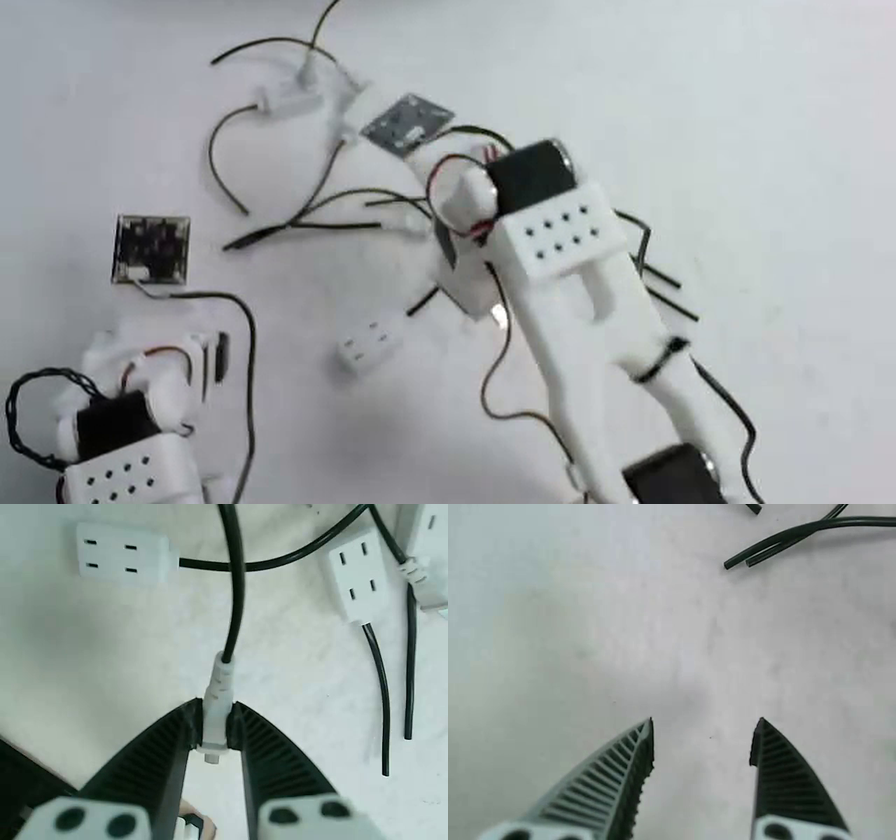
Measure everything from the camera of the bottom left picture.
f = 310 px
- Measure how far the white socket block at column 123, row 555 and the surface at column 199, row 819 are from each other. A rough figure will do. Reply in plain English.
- In the real scene, the white socket block at column 123, row 555 and the surface at column 199, row 819 are separated by 216 mm, point to point.
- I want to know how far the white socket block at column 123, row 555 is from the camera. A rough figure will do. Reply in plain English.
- The camera is separated from the white socket block at column 123, row 555 by 189 mm.
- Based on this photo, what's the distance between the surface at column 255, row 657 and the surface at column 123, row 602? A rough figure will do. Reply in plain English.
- Straight-line distance, the surface at column 255, row 657 to the surface at column 123, row 602: 93 mm.
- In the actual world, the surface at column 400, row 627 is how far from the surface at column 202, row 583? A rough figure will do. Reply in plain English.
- From the surface at column 400, row 627 to the surface at column 202, row 583 it is 134 mm.
